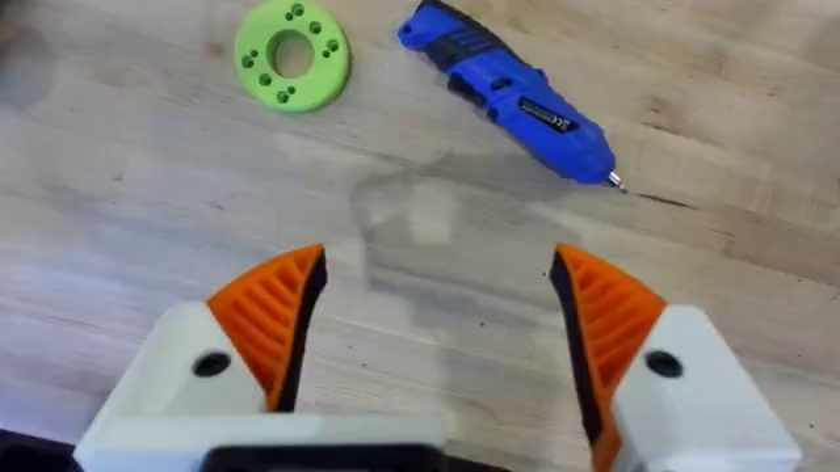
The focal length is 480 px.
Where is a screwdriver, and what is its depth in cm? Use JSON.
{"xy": [509, 96], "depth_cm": 38.8}
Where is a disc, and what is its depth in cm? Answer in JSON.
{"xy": [292, 53], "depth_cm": 40.2}
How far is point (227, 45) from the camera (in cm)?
40.3
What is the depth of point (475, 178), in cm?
43.0
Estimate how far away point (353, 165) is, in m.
0.421
